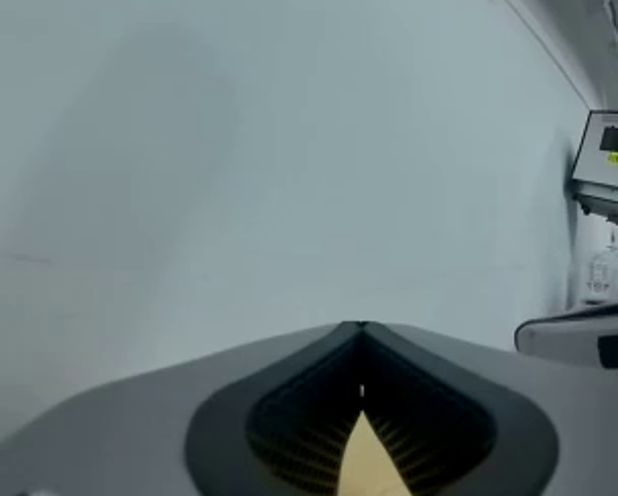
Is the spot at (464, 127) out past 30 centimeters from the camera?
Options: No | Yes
Yes
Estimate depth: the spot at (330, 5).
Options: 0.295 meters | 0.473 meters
0.473 meters
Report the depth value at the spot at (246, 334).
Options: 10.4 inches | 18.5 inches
18.5 inches
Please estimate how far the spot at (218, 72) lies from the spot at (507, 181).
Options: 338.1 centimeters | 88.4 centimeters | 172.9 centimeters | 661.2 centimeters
88.4 centimeters
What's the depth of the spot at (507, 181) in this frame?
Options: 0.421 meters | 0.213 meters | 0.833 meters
0.833 meters
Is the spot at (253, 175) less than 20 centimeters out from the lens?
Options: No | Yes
No
